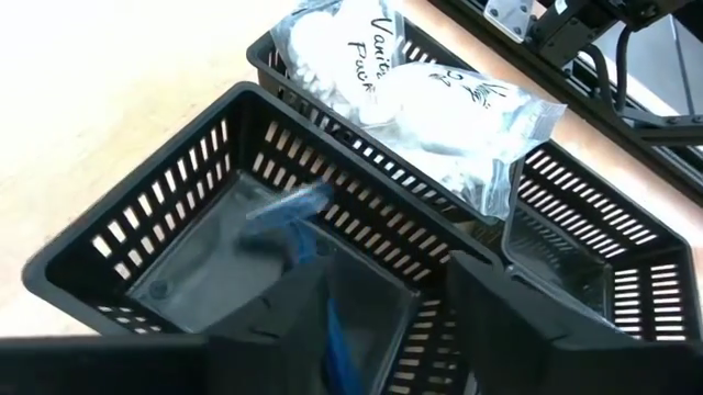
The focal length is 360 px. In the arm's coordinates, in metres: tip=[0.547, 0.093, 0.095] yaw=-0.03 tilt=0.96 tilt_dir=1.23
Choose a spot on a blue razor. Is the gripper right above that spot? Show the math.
Blue razor: at (288, 215)
Where the gripper would land: (305, 321)
Offset right in the picture ≈ -0.018 m
Offset up in the picture ≈ 0.047 m
Picture right, in the arm's axes = (cos(yaw), sin(yaw)) = (cos(-0.03), sin(-0.03)) = (1.000, -0.030)
Picture up, in the arm's axes = (-sin(yaw), cos(yaw)) = (0.030, 1.000)
Move = offset right · picture right + offset up · picture up = -0.018 · (1.000, -0.030) + 0.047 · (0.030, 1.000) = (-0.017, 0.048) m
Goal = tip + move = (0.547, 0.093) + (-0.017, 0.048) = (0.530, 0.141) m
Distance to move = √((-0.017)² + 0.048²) = 0.051 m
Lined up (within 0.02 m)? 0.051 ≥ 0.02, so no
